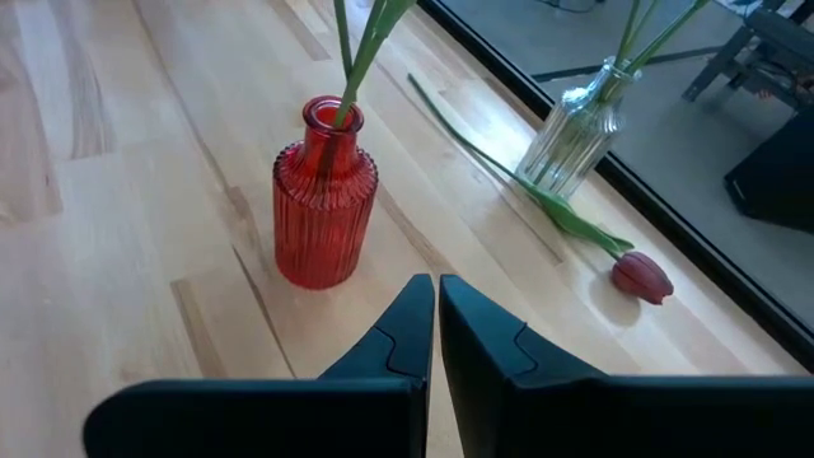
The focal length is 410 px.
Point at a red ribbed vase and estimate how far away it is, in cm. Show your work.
Position in the image: (326, 176)
Edges: (273, 193), (375, 190)
Apparent size = √((375 - 273)² + (193 - 190)²) = 102 px
Actual size ≈ 5.6 cm
Distance from the camera = focal length · actual size / apparent size = 410 · 5.6 / 102 = 22.5 cm
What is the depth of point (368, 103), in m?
0.420
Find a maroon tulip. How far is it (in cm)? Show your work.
Position in the image: (640, 279)
Edges: (628, 293), (657, 264)
Apparent size = √((657 - 628)² + (293 - 264)²) = 41 px
Actual size ≈ 3.2 cm
Distance from the camera = focal length · actual size / apparent size = 410 · 3.2 / 41 = 32.0 cm
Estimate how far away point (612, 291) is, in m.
0.340
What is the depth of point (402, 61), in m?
0.483
